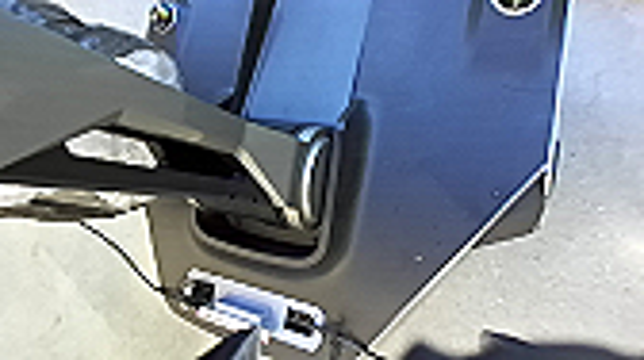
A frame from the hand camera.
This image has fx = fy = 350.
Where along the depth axis is the point at (151,17), counting from the camera?

About 57.9 centimetres.

Where along the depth axis is the point at (611,21), counting from the camera?

About 57.6 centimetres.

Where along the depth axis is the point at (281,78), counting from the camera?

About 51.3 centimetres.

Where along the depth axis is the point at (331,342), counting from the camera?

About 42.2 centimetres.

